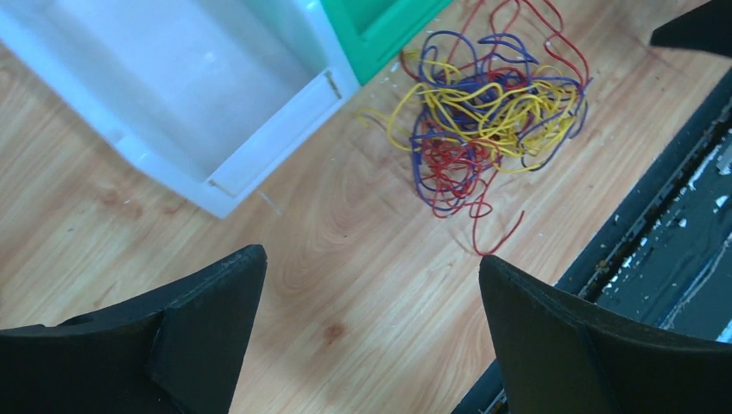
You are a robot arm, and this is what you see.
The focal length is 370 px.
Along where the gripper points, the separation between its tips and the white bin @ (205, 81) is one hundred forty-one millimetres.
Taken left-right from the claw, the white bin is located one hundred fourteen millimetres to the left.
